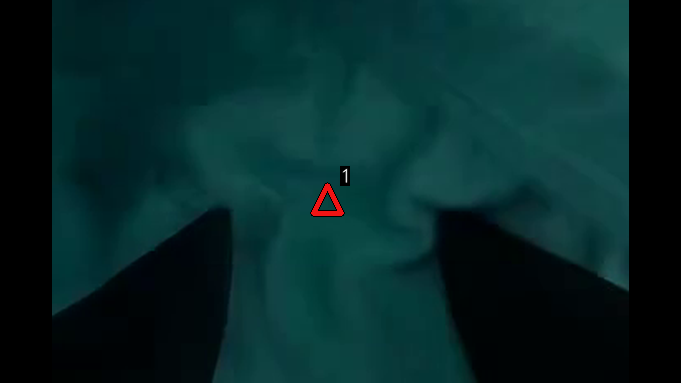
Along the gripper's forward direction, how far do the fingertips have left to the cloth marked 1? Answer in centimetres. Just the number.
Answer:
2.1
